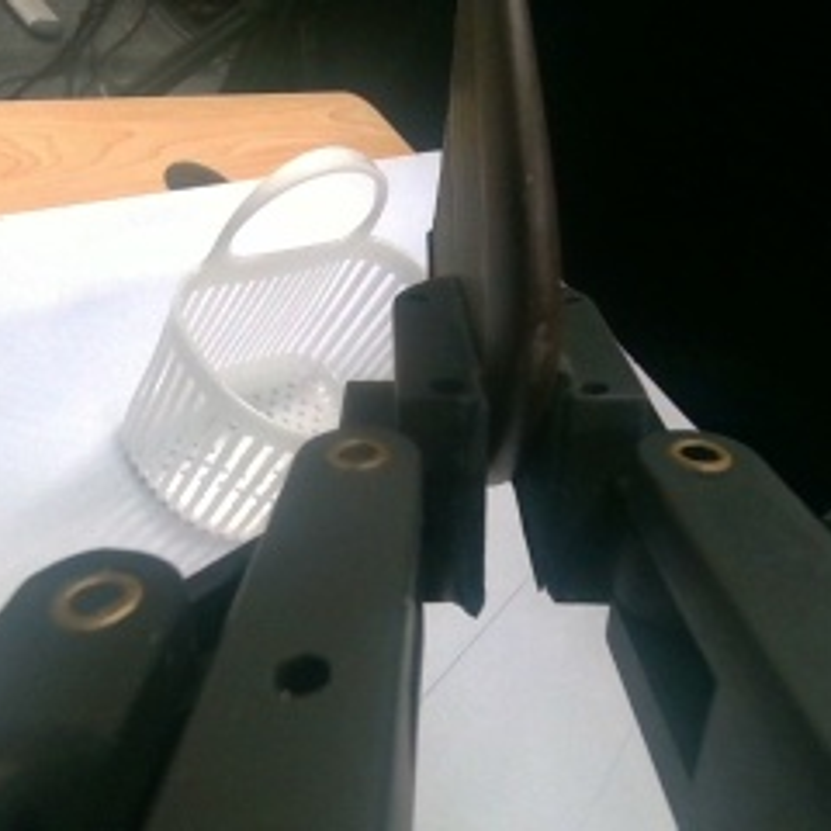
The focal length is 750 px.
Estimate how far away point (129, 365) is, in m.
0.348
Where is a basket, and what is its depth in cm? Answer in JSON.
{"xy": [275, 334], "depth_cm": 35.9}
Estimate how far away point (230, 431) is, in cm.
26.4
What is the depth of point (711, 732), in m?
0.064
